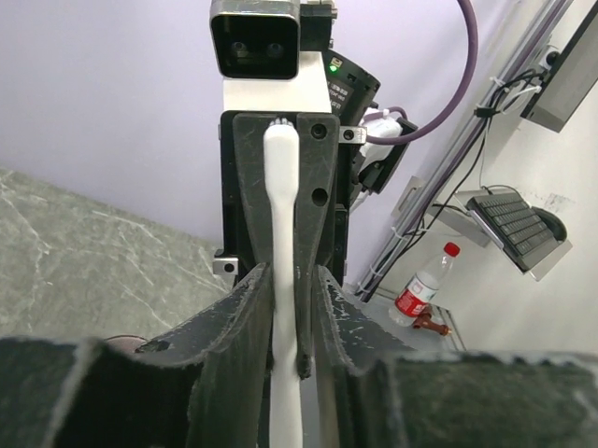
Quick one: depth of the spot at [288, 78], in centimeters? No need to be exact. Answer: About 21 centimeters.
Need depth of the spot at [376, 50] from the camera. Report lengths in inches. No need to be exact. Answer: It's 29 inches away.
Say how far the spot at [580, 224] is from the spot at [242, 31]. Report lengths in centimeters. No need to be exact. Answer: The distance is about 129 centimeters.
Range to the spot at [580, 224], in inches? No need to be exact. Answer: About 45 inches from the camera.
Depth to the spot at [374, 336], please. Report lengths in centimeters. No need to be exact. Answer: I'd estimate 8 centimeters.
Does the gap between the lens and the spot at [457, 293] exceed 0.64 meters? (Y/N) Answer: Y
